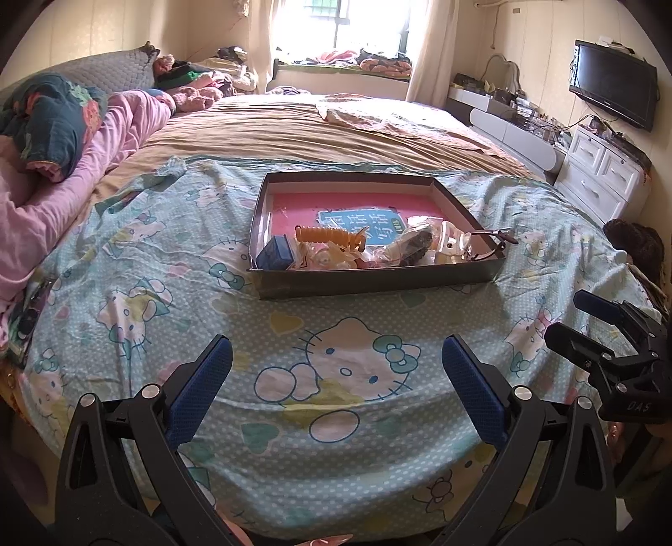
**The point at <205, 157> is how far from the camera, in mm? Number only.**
534

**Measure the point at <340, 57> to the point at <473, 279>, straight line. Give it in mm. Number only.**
3118

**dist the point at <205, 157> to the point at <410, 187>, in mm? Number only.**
479

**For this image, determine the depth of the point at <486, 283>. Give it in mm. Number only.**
294

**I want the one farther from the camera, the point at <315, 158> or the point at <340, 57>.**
point at <340, 57>

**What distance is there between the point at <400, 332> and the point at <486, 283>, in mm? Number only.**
153

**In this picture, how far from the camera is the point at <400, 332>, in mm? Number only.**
233

